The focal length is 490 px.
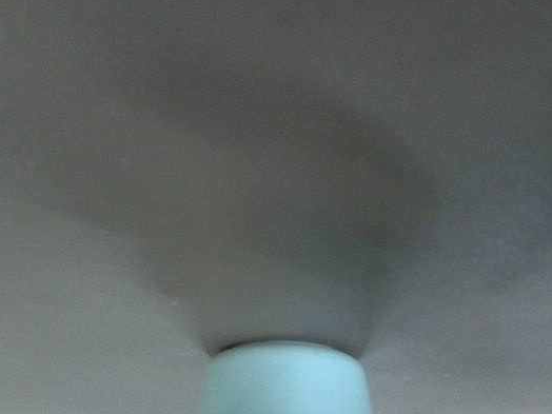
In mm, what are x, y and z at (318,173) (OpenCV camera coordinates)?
(7, -5, 78)

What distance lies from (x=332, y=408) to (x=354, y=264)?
60 millimetres

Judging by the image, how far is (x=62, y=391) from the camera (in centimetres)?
25.6

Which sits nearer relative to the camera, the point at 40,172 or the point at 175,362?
the point at 40,172

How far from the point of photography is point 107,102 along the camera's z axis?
0.065 metres

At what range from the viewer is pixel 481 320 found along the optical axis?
140 millimetres

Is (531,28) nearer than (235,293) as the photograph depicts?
Yes

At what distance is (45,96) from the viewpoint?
6.5cm

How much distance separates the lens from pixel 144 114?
6.7cm

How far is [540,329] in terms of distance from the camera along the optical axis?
14.5cm

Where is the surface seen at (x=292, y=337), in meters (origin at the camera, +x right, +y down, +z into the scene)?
(0.005, 0.042, 0.159)

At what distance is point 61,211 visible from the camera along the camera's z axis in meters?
0.092

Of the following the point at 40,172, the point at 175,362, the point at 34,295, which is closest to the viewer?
the point at 40,172

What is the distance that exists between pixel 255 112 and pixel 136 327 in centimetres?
10.9

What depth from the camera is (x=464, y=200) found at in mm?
84

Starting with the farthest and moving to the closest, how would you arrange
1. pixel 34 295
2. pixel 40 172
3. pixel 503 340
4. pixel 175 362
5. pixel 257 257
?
pixel 175 362 → pixel 503 340 → pixel 34 295 → pixel 257 257 → pixel 40 172

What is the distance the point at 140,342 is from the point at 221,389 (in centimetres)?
3.4

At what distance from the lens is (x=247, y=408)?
14.8cm

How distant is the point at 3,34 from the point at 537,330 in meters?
0.153

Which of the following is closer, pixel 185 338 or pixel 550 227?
pixel 550 227

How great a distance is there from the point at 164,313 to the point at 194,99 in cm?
9.1

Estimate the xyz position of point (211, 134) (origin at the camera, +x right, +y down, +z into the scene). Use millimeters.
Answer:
(-9, -10, 70)
